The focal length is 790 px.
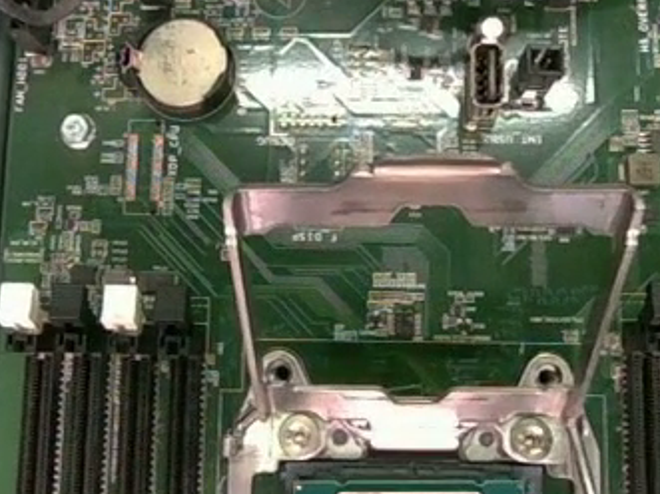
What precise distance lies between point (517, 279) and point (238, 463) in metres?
0.069

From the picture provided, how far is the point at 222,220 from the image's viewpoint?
0.560ft

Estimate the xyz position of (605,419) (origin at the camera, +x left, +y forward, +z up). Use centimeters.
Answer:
(-5.6, 16.0, -3.5)

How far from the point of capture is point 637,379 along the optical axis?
15.9 cm

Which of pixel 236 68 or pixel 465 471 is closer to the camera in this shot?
pixel 465 471

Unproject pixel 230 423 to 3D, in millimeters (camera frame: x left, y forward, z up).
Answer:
(21, 164, -37)

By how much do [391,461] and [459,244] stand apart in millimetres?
47

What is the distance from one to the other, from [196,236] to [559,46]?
8.7 centimetres

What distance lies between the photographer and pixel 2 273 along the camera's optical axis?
0.566 feet

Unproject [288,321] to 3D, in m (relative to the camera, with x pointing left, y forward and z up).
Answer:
(0.009, 0.168, -0.016)

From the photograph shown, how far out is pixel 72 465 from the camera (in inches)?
6.42

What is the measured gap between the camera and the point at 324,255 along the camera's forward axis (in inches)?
6.66

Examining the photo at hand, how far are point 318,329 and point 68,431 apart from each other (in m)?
0.055

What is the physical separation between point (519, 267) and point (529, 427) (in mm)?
33

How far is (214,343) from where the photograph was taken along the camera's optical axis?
0.168 metres

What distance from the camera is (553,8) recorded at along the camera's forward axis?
0.573 ft

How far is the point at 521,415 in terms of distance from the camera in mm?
156

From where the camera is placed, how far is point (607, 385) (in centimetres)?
16.2

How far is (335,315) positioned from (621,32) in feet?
0.291
